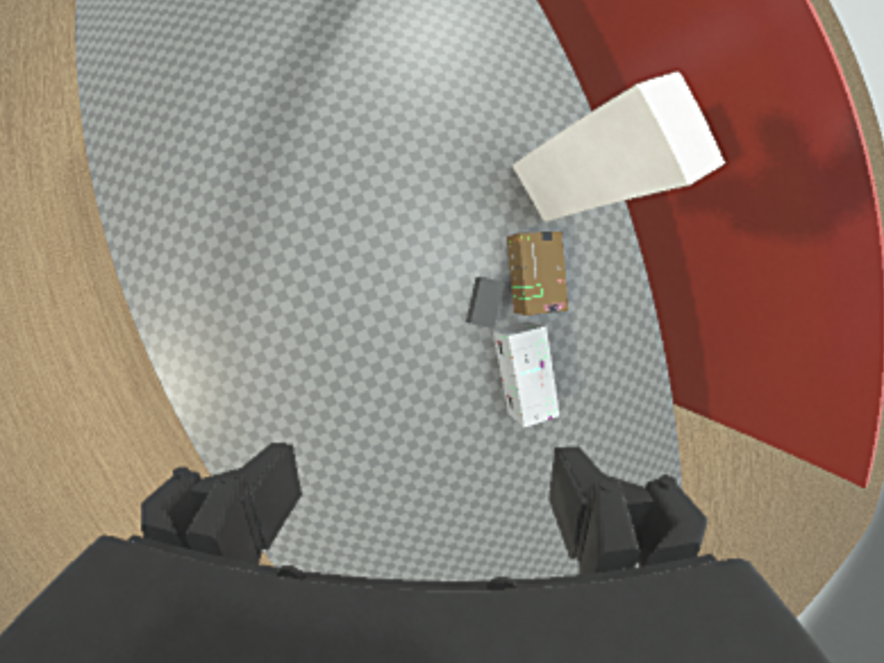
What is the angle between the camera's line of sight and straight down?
14°

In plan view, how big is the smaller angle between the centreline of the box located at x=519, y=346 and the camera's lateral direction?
77°

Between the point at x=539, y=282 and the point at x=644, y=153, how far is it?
177 millimetres

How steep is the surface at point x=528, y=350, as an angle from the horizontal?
0°

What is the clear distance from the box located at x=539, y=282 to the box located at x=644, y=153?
14 millimetres

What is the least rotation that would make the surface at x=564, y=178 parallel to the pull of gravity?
0°

